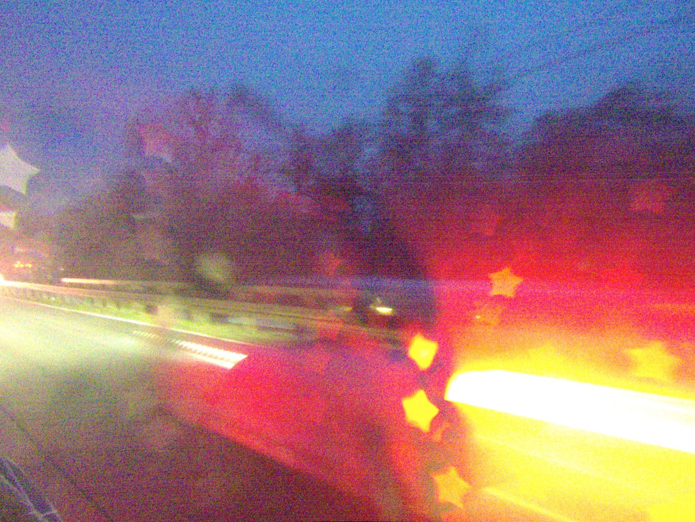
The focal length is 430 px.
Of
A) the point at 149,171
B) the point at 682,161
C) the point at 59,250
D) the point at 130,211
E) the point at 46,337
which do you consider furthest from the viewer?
the point at 149,171

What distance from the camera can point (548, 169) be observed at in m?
21.1

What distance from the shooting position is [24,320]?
13293mm

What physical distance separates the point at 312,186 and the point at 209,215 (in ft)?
61.9

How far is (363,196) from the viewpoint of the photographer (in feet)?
179

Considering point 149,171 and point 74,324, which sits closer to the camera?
point 74,324

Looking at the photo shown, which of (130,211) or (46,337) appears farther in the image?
(130,211)

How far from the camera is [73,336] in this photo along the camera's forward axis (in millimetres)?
10067

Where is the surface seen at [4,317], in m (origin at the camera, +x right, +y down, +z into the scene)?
(-11.04, 1.76, 14.22)

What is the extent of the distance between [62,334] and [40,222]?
108ft

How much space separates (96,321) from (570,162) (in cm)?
2175

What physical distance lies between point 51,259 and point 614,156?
4174 centimetres

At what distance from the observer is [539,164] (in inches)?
842

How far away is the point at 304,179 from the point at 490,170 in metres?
33.2

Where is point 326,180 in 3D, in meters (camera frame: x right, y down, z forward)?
(-2.46, -9.11, 50.68)

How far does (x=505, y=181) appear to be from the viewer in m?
22.9

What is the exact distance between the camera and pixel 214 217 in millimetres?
61191

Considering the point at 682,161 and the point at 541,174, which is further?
the point at 541,174

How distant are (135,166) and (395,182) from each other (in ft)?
119

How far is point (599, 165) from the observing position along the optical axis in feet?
70.3

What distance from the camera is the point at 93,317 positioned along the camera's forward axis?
14.0 meters

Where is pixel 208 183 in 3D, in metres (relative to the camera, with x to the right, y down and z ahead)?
(-19.80, -10.72, 62.37)

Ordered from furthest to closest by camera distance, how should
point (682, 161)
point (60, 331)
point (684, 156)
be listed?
point (684, 156) > point (682, 161) > point (60, 331)
